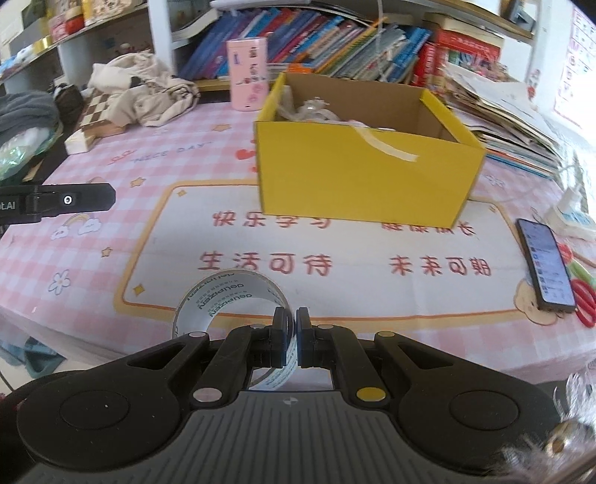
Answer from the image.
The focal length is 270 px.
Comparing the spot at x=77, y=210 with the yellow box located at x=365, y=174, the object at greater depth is the yellow box located at x=365, y=174.
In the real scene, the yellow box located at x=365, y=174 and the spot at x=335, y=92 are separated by 21.3 centimetres, point to point.
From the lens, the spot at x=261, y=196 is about 30.9 centimetres away.
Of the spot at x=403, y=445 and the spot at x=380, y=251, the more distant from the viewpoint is the spot at x=380, y=251.
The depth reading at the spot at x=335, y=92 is 39.3 centimetres.
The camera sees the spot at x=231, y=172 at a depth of 39.1 centimetres.
